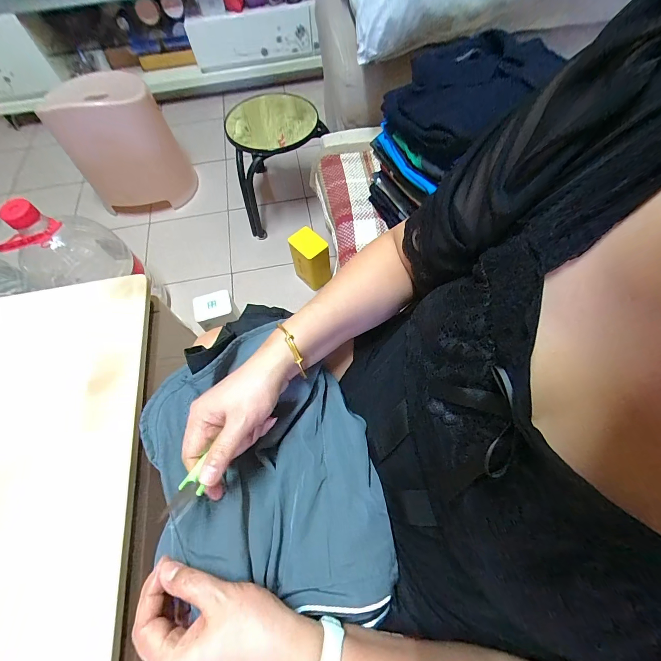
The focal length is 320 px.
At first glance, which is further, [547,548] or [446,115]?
[446,115]

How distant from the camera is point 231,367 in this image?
0.378m

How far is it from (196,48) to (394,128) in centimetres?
164.3

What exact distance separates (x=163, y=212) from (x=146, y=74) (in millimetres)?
942

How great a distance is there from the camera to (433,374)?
0.262 meters

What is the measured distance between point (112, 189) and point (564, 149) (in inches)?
59.46

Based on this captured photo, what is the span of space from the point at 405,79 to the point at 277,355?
0.812 m

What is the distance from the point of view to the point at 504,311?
234 millimetres

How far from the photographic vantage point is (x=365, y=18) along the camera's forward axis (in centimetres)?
65.1

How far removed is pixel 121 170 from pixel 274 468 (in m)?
1.359

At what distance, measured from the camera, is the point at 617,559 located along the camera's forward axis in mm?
164

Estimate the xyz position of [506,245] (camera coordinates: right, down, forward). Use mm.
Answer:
(128, -62, 237)

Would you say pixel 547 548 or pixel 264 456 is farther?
pixel 264 456

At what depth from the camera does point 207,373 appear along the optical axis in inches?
13.82

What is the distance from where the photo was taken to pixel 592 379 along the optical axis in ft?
0.655

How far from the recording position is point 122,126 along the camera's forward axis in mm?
1090

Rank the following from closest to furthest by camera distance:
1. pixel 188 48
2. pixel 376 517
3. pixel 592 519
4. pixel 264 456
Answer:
pixel 592 519 < pixel 376 517 < pixel 264 456 < pixel 188 48

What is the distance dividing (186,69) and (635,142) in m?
2.091

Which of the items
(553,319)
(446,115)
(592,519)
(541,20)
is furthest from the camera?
(541,20)

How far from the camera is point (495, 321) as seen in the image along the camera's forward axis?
0.238 m

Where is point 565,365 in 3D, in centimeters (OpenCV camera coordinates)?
(15.3, 2.3, 21.3)

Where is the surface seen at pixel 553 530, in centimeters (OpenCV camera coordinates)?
(12.6, 11.4, 18.5)

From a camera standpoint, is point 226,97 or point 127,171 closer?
point 127,171
